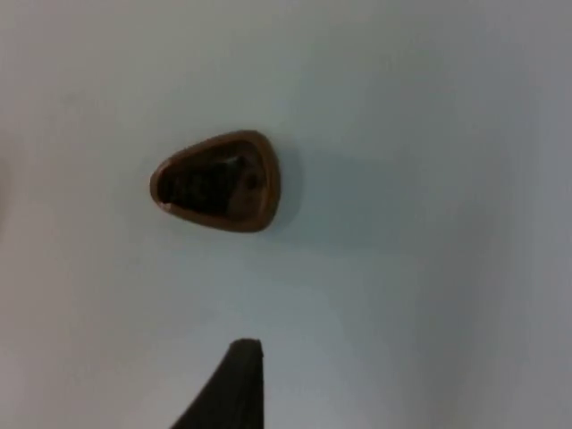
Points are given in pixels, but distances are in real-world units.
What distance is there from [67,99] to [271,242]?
201 mm

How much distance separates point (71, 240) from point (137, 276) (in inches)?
2.34

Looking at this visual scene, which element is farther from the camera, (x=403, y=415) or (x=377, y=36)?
(x=377, y=36)

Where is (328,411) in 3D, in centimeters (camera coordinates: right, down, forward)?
(3.0, 12.5, 37.6)

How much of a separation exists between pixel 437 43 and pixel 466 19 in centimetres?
2.9

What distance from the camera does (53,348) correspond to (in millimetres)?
402

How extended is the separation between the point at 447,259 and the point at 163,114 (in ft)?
0.79

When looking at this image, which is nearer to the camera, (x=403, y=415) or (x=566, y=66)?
(x=403, y=415)

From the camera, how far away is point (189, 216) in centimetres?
38.8

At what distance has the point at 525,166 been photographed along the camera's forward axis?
0.39 m

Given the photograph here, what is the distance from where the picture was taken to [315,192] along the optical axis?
404 mm

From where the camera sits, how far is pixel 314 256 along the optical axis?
1.297ft

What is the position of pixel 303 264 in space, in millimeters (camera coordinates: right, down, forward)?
(13, 25, 395)

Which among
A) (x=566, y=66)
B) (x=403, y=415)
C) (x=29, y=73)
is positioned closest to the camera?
(x=403, y=415)

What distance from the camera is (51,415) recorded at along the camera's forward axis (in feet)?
1.29

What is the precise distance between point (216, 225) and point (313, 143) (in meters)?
0.10

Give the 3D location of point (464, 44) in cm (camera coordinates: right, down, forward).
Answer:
(13.5, -14.0, 41.3)

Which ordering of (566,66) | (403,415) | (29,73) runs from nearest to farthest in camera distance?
(403,415) → (566,66) → (29,73)

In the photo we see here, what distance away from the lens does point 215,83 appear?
42.7 cm

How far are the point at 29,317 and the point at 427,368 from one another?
290 millimetres

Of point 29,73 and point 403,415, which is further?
point 29,73

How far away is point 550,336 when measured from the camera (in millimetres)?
370

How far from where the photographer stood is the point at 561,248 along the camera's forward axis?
1.246 feet
